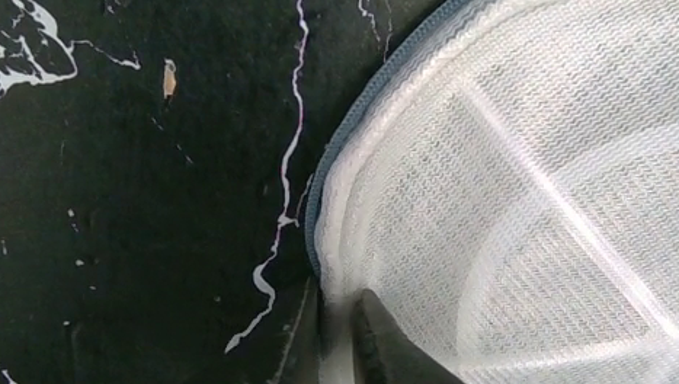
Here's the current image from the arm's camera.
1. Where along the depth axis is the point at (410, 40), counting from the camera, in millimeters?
The point at (410, 40) sits about 126 millimeters away.
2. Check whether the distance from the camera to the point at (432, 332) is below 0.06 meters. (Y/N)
N
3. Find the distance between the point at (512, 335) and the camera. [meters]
Depth: 0.141 meters.
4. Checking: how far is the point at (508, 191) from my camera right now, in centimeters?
The camera is 13.0 centimeters from the point at (508, 191).
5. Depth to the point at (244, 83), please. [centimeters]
Its depth is about 13.1 centimeters.
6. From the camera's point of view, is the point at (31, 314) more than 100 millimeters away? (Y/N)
Y
